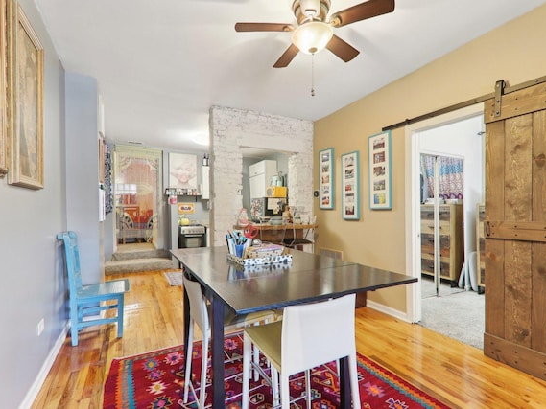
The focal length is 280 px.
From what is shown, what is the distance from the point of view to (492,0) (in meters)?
1.96

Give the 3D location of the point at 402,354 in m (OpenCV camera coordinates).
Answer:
(1.10, 1.28, 2.36)

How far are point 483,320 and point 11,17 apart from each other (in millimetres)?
4600

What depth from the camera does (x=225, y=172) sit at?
4057mm

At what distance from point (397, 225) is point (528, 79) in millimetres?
1699

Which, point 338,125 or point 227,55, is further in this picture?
point 338,125

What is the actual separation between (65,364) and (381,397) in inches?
94.8

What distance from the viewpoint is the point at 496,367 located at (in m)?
2.13

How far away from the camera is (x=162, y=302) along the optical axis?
3796mm

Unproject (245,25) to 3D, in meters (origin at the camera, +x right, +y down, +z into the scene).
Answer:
(-0.18, -1.16, 1.83)

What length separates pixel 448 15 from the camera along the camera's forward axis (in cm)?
212

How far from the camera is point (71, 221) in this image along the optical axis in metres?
3.03

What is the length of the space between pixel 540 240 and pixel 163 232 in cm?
649

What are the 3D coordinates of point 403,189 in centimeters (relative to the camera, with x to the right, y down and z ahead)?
(147, -17, 313)

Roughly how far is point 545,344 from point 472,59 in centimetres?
234

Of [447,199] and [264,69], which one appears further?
[447,199]

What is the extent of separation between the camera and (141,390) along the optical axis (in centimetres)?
196

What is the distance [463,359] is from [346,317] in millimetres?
1717

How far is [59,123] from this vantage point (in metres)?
2.79

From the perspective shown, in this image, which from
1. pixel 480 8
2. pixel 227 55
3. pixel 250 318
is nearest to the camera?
pixel 250 318

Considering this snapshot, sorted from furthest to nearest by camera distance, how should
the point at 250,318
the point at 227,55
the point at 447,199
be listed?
1. the point at 447,199
2. the point at 227,55
3. the point at 250,318

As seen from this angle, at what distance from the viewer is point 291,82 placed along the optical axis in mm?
3270

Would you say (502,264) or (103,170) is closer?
(502,264)
